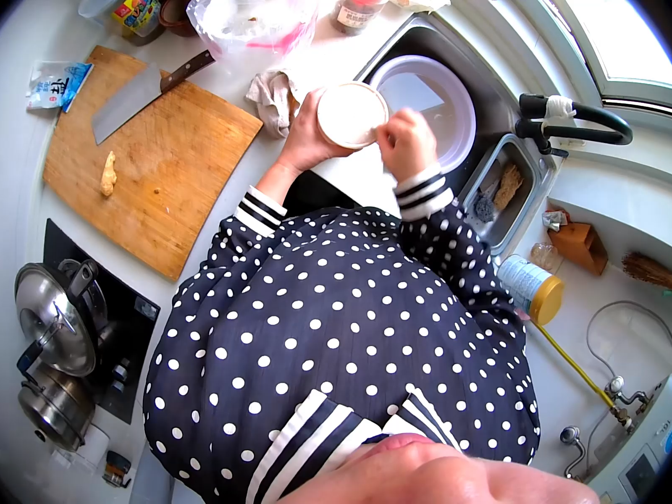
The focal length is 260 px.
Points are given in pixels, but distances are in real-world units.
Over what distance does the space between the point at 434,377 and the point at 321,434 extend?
107 mm

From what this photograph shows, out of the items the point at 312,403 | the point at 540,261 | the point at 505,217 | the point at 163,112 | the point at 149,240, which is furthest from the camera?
the point at 505,217

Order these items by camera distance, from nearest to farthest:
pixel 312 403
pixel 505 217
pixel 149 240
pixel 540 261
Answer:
pixel 312 403, pixel 149 240, pixel 540 261, pixel 505 217

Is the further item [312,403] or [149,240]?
[149,240]

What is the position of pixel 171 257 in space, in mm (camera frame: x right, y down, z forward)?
(-317, 10, 425)

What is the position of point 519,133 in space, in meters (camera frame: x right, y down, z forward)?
(0.522, -0.334, 0.533)

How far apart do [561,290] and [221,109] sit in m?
0.88

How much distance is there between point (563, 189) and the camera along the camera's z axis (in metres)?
0.55

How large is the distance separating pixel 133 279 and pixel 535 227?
1120 mm

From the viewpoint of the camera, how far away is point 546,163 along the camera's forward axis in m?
0.58

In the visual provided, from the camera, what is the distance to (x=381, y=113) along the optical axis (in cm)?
32.1

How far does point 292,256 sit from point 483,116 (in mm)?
730

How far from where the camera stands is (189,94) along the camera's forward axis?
336 millimetres

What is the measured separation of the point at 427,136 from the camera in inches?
10.70

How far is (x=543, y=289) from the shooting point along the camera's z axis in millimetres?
464

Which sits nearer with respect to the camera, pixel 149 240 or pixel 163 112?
pixel 163 112

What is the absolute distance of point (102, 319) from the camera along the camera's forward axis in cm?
44.2

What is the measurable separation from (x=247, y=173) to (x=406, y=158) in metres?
0.30

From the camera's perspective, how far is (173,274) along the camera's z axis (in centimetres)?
44.0

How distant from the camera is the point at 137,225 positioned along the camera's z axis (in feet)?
1.27

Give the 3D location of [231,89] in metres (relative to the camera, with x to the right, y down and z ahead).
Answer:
(-0.190, -0.303, 0.380)

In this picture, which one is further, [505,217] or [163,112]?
[505,217]

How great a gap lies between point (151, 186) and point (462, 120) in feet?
2.57
